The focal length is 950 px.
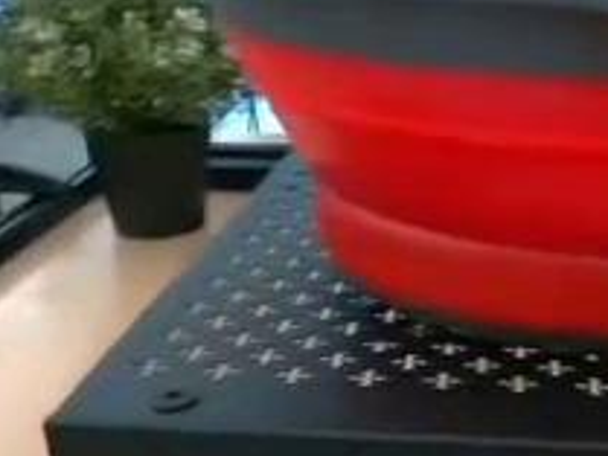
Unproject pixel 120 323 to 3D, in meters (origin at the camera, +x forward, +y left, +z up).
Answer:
(0.580, 0.105, -0.058)

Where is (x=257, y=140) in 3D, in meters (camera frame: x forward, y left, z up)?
(0.853, 0.036, 0.073)

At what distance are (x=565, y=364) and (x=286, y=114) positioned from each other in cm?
8.1

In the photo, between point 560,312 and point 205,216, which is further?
point 205,216

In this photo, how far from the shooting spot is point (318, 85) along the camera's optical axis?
18.3cm

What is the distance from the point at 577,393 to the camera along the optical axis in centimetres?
19.0

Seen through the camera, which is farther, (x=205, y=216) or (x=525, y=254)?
(x=205, y=216)

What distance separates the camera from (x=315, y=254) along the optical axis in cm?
27.8

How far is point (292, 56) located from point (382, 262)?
0.173ft

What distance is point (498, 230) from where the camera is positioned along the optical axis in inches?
7.18

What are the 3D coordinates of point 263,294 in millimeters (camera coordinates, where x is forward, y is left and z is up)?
(251, 10, -18)

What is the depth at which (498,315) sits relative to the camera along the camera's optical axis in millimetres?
195

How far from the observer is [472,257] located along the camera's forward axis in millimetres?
191

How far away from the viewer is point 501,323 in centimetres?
19.7

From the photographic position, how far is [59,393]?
0.505 metres

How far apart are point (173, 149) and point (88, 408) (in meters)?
0.490

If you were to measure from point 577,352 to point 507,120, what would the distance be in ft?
0.216

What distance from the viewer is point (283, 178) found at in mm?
352

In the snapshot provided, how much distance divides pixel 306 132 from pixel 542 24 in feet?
0.223

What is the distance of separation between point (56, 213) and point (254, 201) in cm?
46.5
